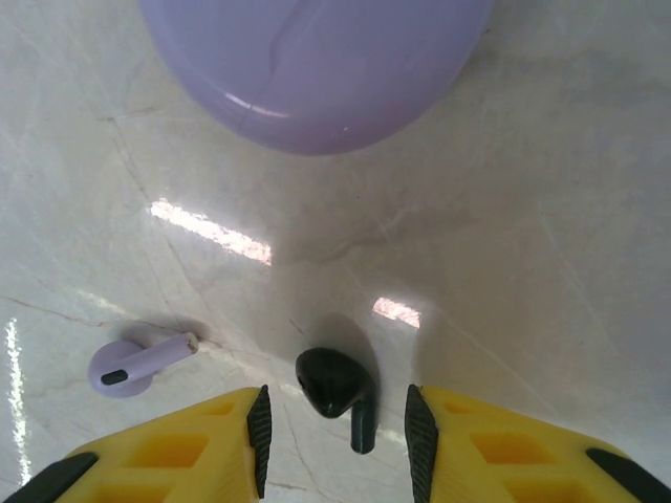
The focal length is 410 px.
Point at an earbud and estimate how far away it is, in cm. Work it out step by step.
Pixel: (337, 385)
Endpoints: (322, 415), (367, 373)
Span in pixels = √((367 - 322)² + (415 - 373)²) = 62 px
Physical span ≈ 1.4 cm
Distance = focal length · physical span / span in pixels = 410 · 1.4 / 62 = 9.3 cm
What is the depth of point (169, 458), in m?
0.071
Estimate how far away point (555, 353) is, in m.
0.084
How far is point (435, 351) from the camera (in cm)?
9.1
